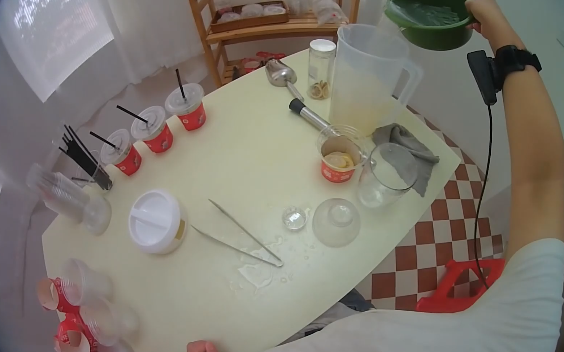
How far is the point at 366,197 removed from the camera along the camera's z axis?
419 mm

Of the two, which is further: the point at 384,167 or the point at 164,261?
the point at 384,167

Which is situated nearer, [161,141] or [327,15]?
[161,141]

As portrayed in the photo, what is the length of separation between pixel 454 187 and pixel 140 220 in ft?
5.521

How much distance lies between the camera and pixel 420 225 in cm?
108.9

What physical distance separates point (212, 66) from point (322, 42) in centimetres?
69.4

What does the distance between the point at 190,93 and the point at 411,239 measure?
1.240m

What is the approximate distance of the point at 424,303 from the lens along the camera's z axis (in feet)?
2.781

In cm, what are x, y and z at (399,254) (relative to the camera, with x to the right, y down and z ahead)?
(63.3, 42.8, 103.5)

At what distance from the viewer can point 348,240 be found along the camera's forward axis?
0.378 metres

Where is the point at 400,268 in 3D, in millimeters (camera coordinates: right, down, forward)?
(634, 500, 1001)

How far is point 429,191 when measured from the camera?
1.365 ft

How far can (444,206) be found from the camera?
1.138 metres

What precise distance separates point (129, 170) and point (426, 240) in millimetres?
1404

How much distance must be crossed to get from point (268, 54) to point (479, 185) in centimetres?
173.3

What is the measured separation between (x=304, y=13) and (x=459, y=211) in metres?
1.524

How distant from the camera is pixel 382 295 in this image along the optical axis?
949 millimetres

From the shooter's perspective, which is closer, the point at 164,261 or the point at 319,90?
the point at 164,261

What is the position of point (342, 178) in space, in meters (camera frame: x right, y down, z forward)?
(0.115, 0.005, 0.416)

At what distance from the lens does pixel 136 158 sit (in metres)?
0.471

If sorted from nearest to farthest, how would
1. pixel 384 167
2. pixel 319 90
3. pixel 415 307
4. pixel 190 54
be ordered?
pixel 384 167 → pixel 319 90 → pixel 415 307 → pixel 190 54

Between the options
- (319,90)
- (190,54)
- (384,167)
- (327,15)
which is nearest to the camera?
(384,167)

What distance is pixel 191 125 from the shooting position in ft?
1.665
